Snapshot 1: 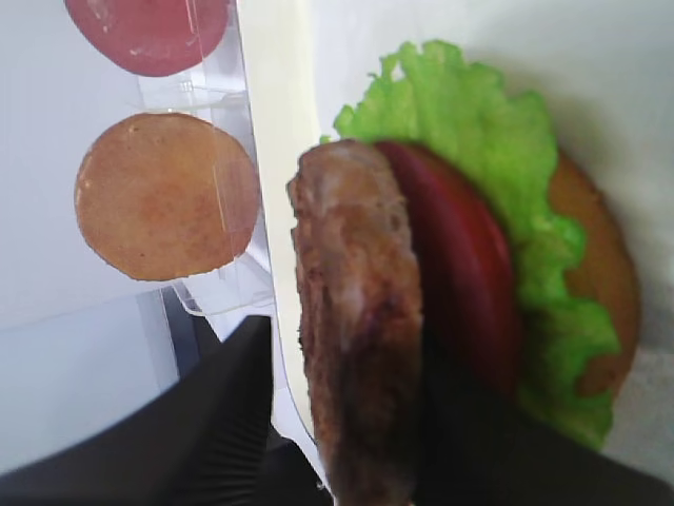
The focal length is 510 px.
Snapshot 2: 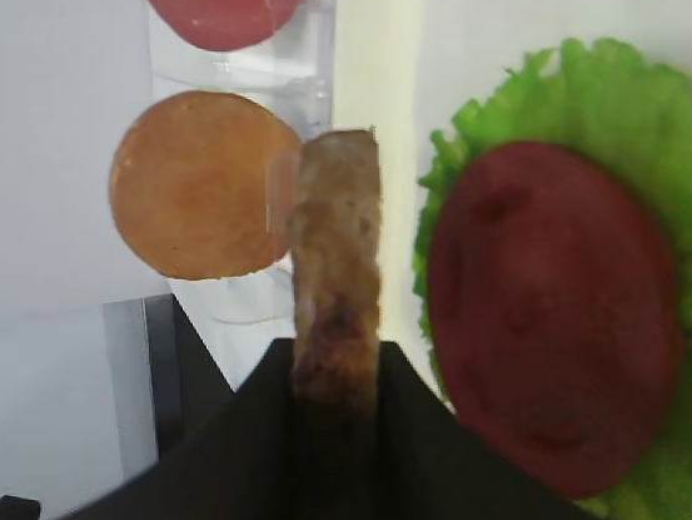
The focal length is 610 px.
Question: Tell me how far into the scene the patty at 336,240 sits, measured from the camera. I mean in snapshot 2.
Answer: 95 mm

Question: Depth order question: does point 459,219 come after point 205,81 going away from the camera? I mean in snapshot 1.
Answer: No

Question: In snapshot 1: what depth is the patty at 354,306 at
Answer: 91 mm

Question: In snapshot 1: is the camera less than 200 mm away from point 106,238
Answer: No

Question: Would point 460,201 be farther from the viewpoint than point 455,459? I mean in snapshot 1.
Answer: Yes

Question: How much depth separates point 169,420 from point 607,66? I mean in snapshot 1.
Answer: 26 mm

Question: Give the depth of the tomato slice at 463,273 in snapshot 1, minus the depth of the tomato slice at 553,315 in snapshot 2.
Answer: -34 mm

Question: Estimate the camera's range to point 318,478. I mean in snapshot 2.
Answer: 97 mm

